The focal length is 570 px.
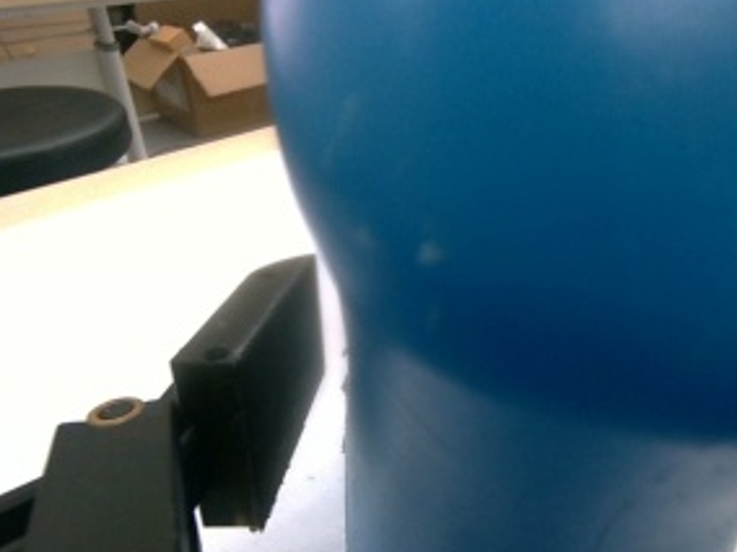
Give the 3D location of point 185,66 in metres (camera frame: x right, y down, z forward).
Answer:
(-0.612, -0.713, 1.996)

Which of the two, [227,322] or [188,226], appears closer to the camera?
[227,322]

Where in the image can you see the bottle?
(611, 200)

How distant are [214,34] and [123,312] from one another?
2.168 metres

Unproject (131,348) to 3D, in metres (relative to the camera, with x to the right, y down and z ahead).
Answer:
(-0.096, 0.030, 0.242)

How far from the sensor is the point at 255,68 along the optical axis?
6.936 feet

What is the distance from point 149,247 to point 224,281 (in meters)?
0.056

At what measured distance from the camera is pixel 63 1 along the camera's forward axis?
119.0 centimetres

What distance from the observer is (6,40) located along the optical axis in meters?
1.678

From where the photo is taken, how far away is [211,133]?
215.0cm

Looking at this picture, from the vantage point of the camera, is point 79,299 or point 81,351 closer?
point 81,351

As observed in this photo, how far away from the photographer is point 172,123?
2262mm

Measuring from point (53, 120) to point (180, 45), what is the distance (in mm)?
1251

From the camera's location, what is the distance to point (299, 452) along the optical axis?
0.638ft

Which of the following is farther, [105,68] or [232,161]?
[105,68]

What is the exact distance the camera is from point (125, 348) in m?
0.243

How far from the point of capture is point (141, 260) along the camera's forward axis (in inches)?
11.77

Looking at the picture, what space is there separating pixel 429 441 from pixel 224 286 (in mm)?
236
